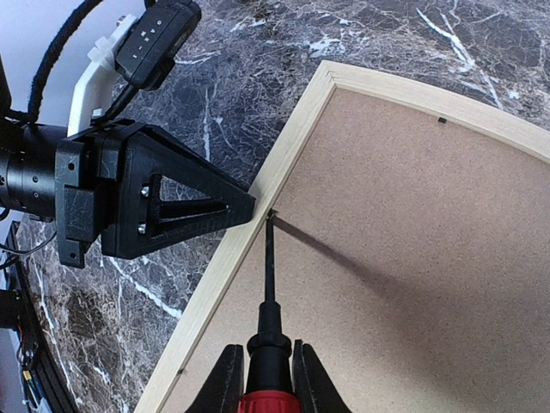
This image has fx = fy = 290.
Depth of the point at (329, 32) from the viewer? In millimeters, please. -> The point at (329, 32) sits about 226 mm away.
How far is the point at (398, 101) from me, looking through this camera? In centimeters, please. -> 16.1 cm from the camera.
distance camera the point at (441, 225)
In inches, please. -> Looks like 5.3 in.
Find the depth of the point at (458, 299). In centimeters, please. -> 12.1 cm, roughly.
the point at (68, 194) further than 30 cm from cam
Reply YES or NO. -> NO
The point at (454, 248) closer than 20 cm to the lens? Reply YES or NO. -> YES
